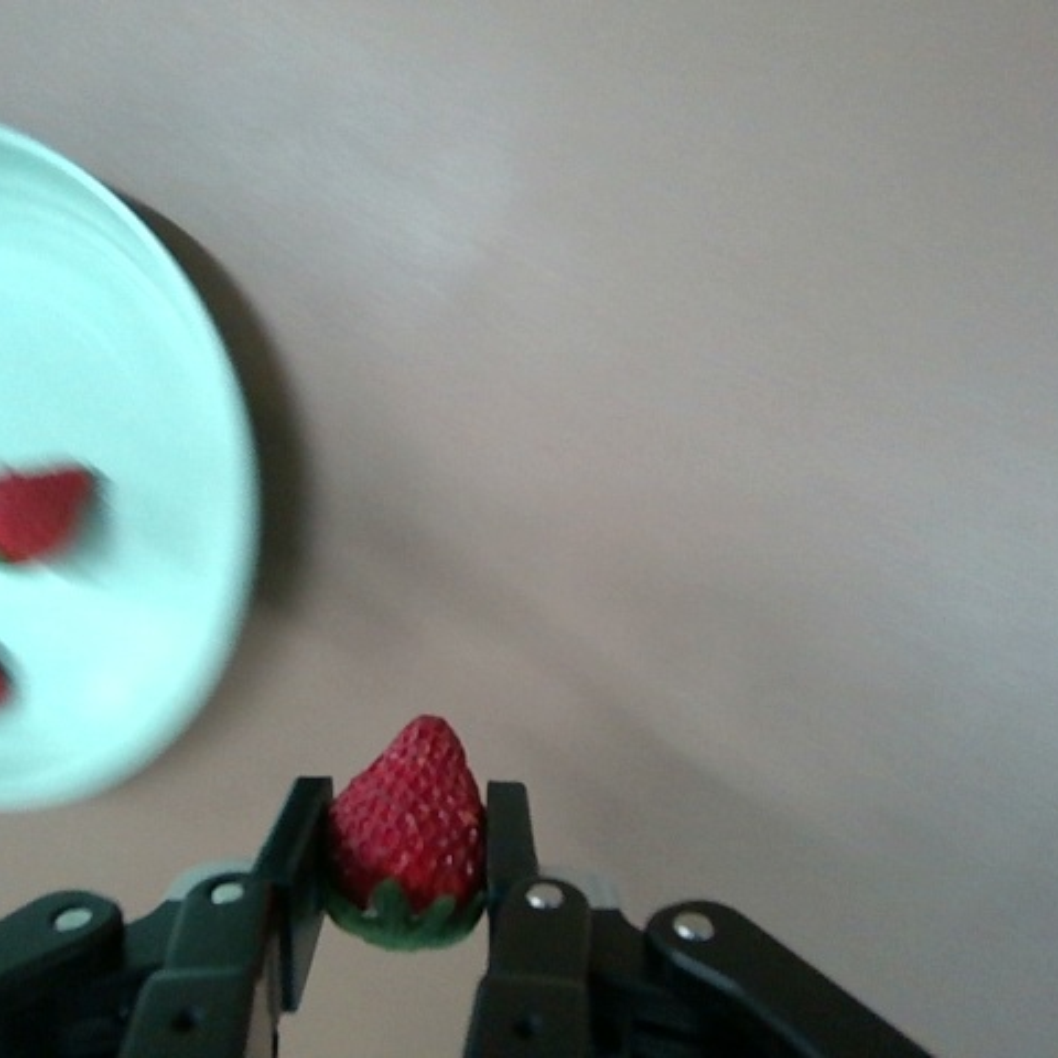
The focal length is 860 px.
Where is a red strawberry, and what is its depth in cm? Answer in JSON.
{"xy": [406, 821], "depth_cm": 13.6}
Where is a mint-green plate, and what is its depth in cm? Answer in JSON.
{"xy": [14, 287], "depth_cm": 25.4}
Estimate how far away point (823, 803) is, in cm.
23.4
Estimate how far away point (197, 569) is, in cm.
25.2
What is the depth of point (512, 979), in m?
0.093
